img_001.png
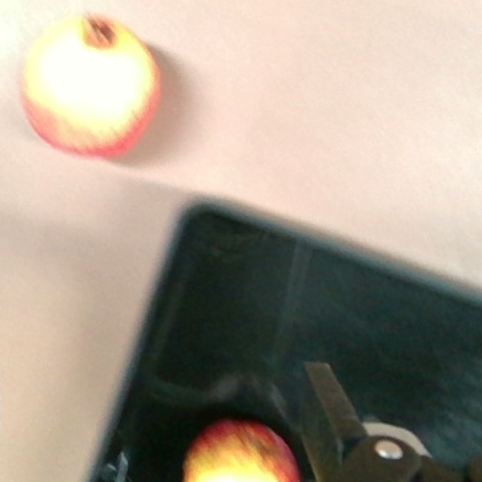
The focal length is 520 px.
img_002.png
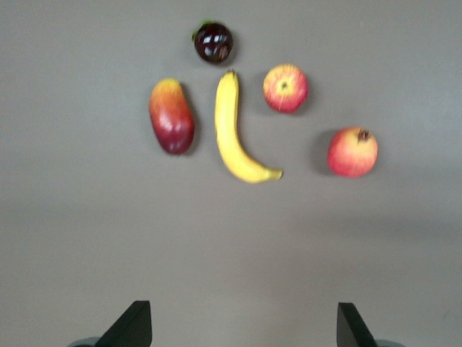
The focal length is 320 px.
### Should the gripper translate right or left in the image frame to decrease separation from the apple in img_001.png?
left

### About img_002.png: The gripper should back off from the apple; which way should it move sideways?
left

